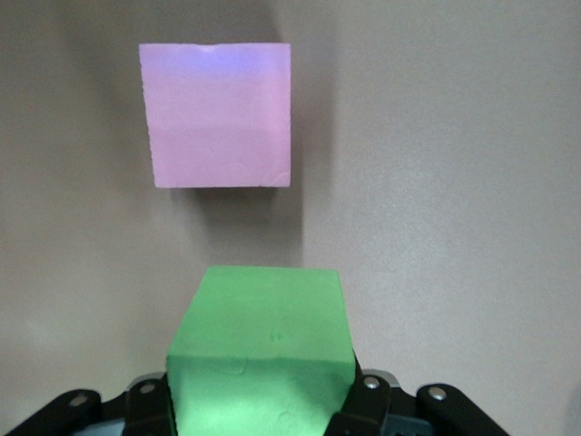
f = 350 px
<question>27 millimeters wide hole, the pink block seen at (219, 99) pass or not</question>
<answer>no</answer>
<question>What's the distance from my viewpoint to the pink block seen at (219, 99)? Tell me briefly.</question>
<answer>It's 146 millimeters away.</answer>
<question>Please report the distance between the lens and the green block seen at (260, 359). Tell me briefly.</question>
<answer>It's 103 millimeters away.</answer>
